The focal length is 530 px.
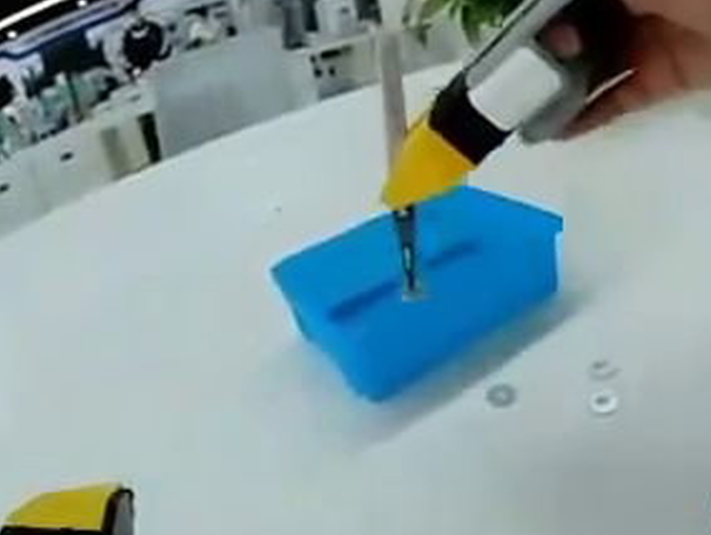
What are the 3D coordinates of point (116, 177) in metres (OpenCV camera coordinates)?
(-1.241, -0.442, 2.510)

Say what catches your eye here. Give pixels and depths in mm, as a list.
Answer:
- container (440,302): 299 mm

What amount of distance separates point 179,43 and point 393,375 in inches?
203.31

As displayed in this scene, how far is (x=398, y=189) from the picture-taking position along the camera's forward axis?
8.65 inches

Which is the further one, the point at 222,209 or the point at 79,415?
the point at 222,209

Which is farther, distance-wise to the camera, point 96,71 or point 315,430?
point 96,71

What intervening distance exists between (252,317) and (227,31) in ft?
16.25

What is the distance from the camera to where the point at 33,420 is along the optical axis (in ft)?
1.23

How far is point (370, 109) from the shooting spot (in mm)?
980

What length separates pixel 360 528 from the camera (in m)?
0.23

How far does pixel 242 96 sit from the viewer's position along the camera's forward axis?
1713 mm

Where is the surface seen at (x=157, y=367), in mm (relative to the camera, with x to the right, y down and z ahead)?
(-160, 81, 399)

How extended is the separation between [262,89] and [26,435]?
1577mm

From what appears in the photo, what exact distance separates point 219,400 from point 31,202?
2557 millimetres

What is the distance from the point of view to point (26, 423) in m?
0.37

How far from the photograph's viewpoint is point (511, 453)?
0.25 meters

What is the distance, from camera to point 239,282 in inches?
19.30

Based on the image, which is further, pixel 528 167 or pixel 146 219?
pixel 146 219
